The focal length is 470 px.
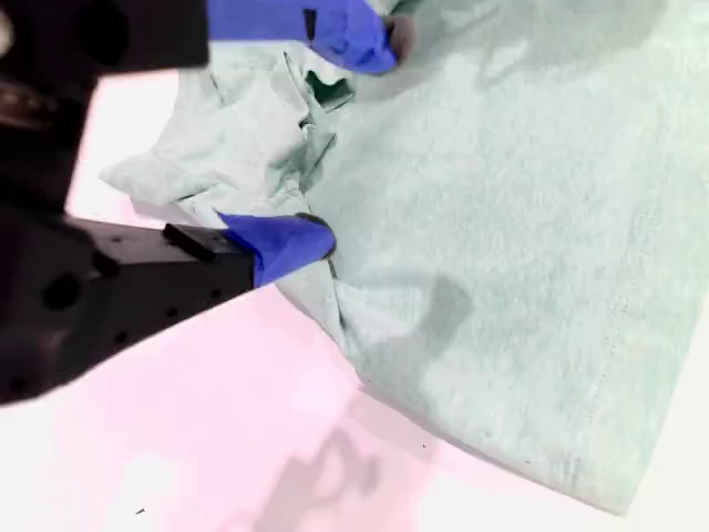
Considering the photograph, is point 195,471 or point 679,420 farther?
point 195,471

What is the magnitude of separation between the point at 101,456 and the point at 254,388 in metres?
0.10

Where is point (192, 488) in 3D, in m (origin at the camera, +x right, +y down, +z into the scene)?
(-0.081, 0.111, 0.213)

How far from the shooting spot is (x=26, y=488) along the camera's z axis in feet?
0.89

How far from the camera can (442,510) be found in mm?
157

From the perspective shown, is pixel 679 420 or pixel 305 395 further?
pixel 305 395

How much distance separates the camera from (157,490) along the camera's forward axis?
22.2 centimetres

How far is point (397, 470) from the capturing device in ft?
0.56

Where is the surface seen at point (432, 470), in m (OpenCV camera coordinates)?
(0.018, 0.079, 0.163)

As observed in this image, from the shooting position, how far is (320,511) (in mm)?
180

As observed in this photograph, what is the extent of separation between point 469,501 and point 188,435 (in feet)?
0.45

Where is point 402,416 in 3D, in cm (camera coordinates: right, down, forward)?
(0.8, 6.3, 17.2)

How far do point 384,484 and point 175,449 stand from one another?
112 mm

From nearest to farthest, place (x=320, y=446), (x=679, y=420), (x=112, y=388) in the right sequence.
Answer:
1. (x=679, y=420)
2. (x=320, y=446)
3. (x=112, y=388)

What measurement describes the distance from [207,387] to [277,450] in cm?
5.4

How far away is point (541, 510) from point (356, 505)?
6.6 cm

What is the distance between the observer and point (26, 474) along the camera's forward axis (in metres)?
0.28

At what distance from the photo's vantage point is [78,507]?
245mm

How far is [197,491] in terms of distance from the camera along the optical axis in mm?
211

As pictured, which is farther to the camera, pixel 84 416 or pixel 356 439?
pixel 84 416

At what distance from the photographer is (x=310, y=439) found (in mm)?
190

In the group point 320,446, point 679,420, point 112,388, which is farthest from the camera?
point 112,388

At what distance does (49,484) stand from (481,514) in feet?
0.79
